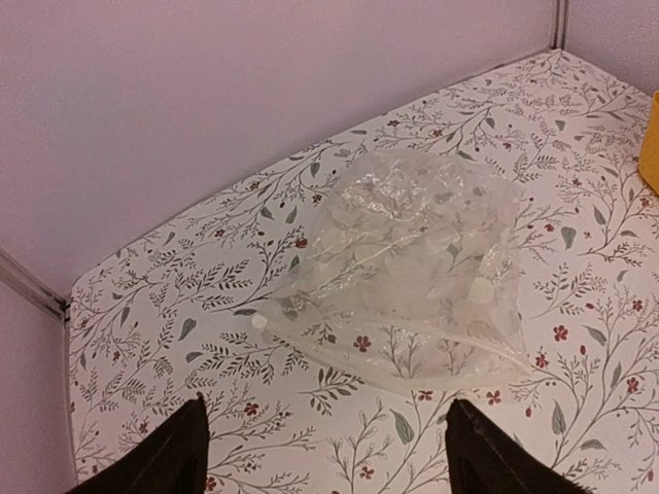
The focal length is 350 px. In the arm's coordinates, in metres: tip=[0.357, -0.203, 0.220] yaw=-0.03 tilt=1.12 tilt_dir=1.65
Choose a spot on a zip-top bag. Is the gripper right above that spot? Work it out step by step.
Zip-top bag: pixel (412, 278)
Spot straight below the gripper: (385, 455)
Offset right in the image ≈ 0.042 m
Offset up in the image ≈ 0.175 m
Image right, in the arm's axes = (cos(yaw), sin(yaw)) = (cos(-0.03), sin(-0.03)) = (1.000, -0.030)
Image up, in the arm's axes = (-sin(yaw), cos(yaw)) = (0.030, 1.000)
Move = offset right × image right + offset up × image up = 0.042 × (1.000, -0.030) + 0.175 × (0.030, 1.000) = (0.047, 0.174) m
New position = tip + move = (0.357, -0.203) + (0.047, 0.174) = (0.404, -0.029) m
Distance to move = √(0.047² + 0.174²) = 0.180 m
Lined up (within 0.02 m)? 0.180 ≥ 0.02, so no
